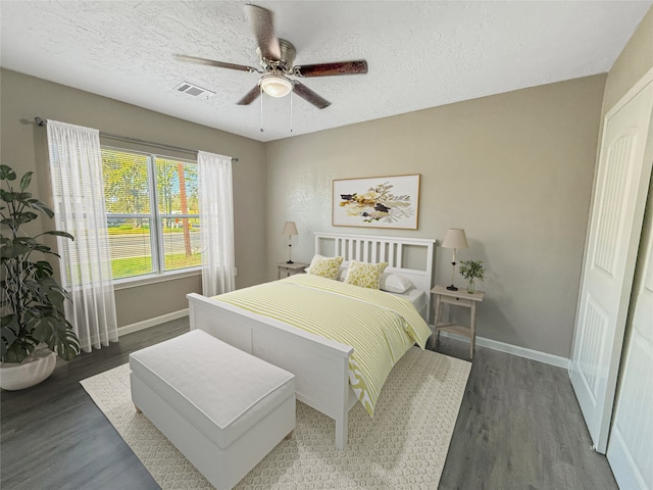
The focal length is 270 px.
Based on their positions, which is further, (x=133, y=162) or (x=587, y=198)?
(x=133, y=162)

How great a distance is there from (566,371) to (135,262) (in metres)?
4.81

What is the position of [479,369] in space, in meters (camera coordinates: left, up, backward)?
(-1.46, -1.18, -2.55)

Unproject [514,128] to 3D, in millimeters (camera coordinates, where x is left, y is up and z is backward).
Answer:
(-1868, 1159, -2648)

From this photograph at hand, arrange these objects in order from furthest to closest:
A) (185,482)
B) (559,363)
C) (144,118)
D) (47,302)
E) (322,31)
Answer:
(144,118) > (559,363) > (47,302) > (322,31) > (185,482)

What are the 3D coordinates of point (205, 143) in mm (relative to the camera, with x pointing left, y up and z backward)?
(1723, 1447, -3805)

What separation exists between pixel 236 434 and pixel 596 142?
3511 millimetres

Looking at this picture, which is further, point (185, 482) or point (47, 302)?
point (47, 302)

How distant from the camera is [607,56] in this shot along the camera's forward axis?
6.66 ft

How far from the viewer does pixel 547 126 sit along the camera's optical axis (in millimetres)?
2508

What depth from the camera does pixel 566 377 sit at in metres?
2.43

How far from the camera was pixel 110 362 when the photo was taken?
2.59 meters

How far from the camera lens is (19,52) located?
206 centimetres

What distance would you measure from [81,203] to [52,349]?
1.40 m

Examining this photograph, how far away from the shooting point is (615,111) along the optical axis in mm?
1912

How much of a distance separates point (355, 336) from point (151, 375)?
133 cm

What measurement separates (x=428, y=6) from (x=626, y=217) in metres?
1.72

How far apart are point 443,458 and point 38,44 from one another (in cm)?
395

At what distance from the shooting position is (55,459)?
158cm

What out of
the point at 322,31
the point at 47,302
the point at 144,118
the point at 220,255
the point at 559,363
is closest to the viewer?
the point at 322,31

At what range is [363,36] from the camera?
6.02 feet

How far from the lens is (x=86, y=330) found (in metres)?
2.73

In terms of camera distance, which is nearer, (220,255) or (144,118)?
(144,118)
